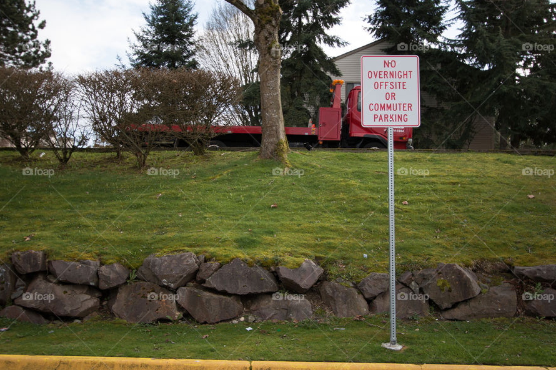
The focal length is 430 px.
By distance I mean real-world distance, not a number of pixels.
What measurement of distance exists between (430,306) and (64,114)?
10.0 m

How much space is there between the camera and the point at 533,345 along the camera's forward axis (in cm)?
535

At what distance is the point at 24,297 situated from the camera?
628 centimetres

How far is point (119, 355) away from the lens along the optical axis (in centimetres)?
503

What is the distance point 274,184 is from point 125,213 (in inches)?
127

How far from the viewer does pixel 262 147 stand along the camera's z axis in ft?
37.1

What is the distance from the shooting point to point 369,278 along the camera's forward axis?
21.1ft

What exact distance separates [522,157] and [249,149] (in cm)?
828

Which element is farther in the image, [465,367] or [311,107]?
[311,107]

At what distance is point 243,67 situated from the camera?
2962cm

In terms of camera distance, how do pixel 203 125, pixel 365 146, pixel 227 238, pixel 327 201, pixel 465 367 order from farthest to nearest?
pixel 365 146, pixel 203 125, pixel 327 201, pixel 227 238, pixel 465 367

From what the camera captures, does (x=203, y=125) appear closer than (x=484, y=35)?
Yes

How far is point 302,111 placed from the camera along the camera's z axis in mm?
23806

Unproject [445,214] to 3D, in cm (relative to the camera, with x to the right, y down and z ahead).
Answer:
(316, 56, 815)

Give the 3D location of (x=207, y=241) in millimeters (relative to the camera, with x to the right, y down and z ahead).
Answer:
(-1158, 926, 7080)

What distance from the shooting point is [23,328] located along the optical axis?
5.96 meters

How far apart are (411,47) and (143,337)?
23268 mm

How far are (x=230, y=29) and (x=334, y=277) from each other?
88.7ft

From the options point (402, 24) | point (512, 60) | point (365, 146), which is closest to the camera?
point (365, 146)

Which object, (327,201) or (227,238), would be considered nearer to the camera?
(227,238)

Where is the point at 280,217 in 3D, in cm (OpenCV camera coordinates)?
(5, 61, 814)

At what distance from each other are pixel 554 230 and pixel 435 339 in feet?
12.0

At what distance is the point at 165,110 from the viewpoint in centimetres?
1121
